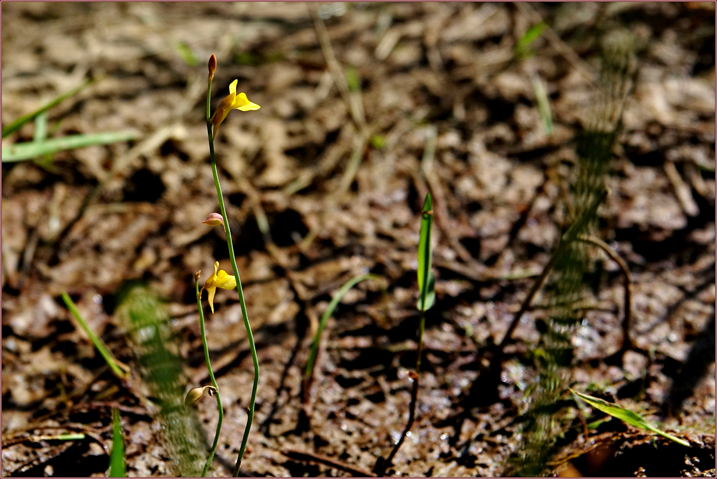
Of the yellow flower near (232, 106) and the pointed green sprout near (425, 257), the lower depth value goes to the yellow flower.
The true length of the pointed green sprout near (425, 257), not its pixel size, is three centimetres.
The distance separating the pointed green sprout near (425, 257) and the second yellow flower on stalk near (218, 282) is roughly five centimetres.
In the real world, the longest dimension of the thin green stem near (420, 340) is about two centimetres.
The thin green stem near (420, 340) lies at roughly eighteen centimetres from the camera.
